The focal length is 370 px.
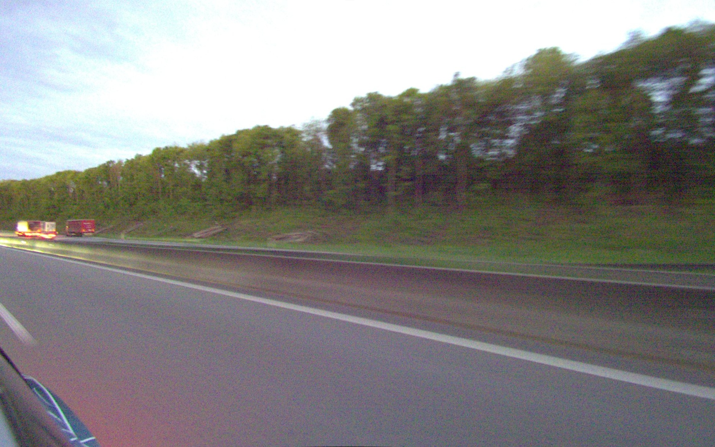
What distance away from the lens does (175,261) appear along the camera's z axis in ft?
39.5

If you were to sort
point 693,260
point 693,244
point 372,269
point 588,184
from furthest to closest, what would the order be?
point 588,184, point 693,244, point 693,260, point 372,269

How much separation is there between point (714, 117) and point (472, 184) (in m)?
32.7

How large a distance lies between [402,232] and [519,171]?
88.8 ft

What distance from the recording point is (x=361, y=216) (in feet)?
243

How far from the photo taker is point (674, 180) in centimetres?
5010

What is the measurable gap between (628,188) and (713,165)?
8.09 m

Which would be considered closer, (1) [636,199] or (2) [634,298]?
(2) [634,298]

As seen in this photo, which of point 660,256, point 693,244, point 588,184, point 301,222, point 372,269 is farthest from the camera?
point 301,222

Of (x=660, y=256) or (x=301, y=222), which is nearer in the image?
(x=660, y=256)

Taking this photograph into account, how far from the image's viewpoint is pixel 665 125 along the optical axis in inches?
1957

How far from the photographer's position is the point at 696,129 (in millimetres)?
44443

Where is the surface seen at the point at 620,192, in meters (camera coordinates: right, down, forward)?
(37.38, -4.09, 51.61)

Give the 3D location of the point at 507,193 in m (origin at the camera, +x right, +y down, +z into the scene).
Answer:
(26.01, -4.64, 62.36)

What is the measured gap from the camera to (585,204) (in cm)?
5030

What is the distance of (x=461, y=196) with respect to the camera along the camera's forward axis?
195ft

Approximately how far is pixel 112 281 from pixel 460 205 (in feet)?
187

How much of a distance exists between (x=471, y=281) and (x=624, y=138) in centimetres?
5323

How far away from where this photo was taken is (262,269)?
8.94 meters

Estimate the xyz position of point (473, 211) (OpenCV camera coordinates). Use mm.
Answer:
(18552, -1571, 56593)

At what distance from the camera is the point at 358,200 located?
76.6 meters

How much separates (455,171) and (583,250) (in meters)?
38.2

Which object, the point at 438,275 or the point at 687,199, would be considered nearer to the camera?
the point at 438,275
